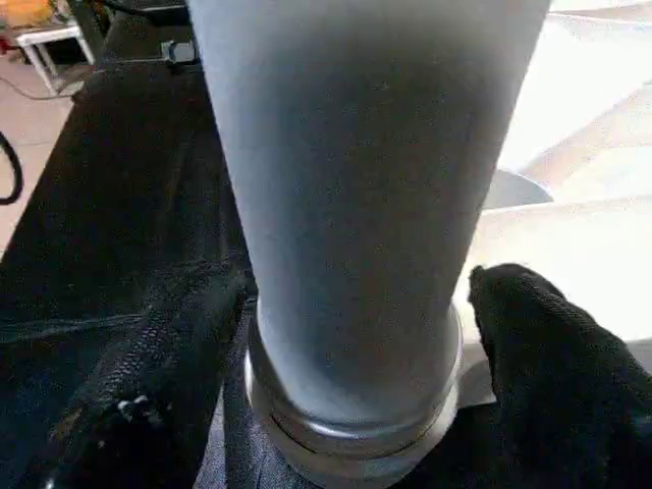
Say the depth of the surface at (x=87, y=369). Give it in m. Round it. Just the number.
0.19
If I'm looking through this camera, how far away is the surface at (x=487, y=446) (m)? Round it. Just the number.
0.15
What depth would a depth sensor at the camera report for the surface at (x=275, y=469) (m)? Round it. Just the number.
0.15
Measure the straight-line distance from the surface at (x=87, y=369) to the surface at (x=487, y=446). Give it in m. Round it. Just the number.
0.18
